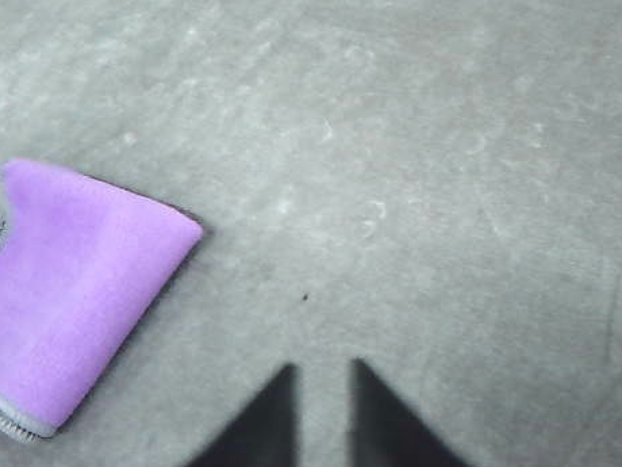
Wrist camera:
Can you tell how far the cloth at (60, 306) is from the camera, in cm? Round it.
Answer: about 31 centimetres
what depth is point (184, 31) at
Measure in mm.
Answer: about 433 millimetres
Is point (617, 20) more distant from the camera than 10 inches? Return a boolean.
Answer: true
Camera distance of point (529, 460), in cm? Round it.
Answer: about 23 centimetres
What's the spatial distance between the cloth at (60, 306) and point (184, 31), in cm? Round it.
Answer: about 22 centimetres
